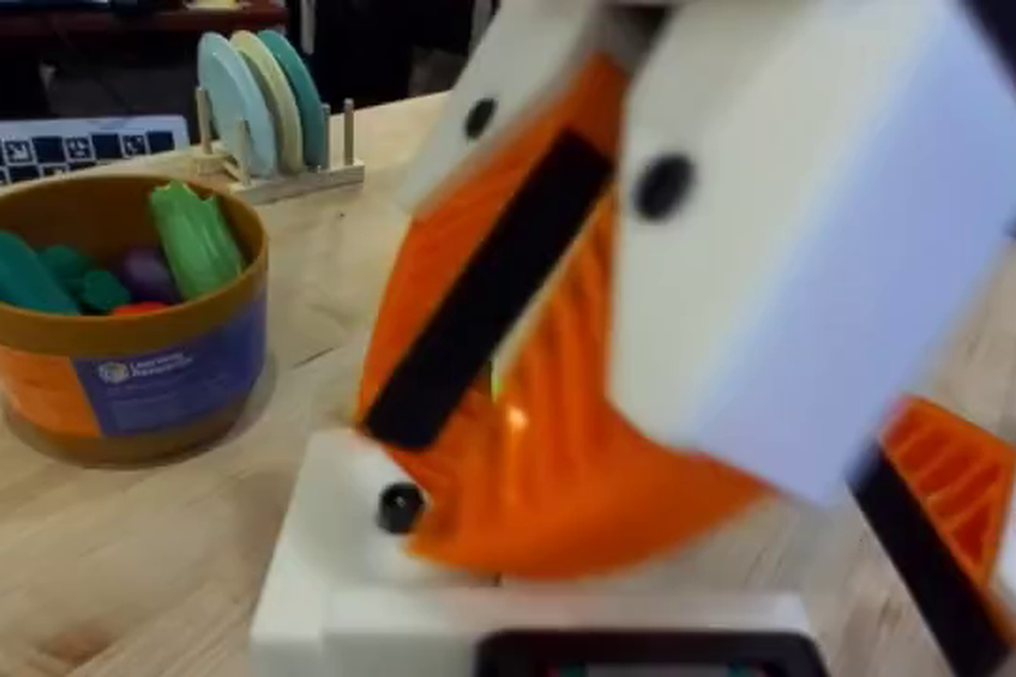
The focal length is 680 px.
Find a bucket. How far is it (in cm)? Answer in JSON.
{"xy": [125, 384], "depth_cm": 30.2}
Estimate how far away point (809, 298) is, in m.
0.09
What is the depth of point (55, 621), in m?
0.28
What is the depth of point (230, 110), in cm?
54.7
